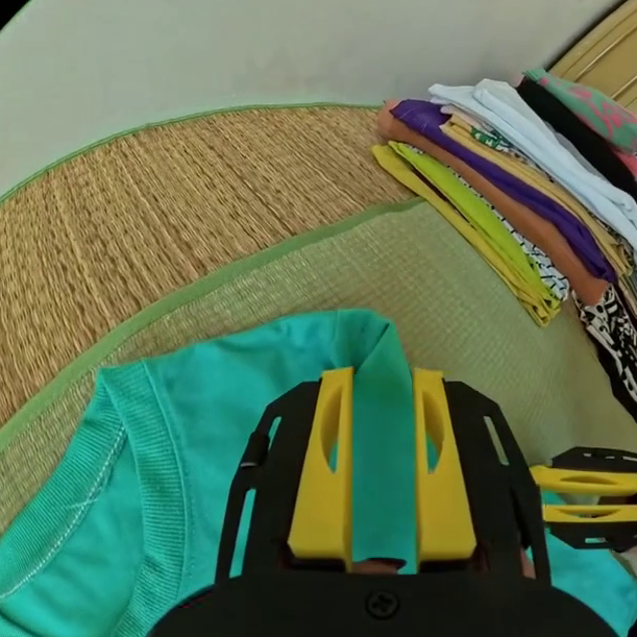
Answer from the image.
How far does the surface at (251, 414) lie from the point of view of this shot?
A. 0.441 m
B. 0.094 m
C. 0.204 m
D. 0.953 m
C. 0.204 m
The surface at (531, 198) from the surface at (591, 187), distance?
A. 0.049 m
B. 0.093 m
B. 0.093 m
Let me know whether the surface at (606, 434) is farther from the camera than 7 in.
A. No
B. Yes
B. Yes
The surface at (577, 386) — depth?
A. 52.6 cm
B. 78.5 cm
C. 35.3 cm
C. 35.3 cm
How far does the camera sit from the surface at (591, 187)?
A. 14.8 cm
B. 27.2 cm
B. 27.2 cm
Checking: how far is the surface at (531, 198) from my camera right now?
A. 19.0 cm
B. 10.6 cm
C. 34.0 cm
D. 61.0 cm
C. 34.0 cm
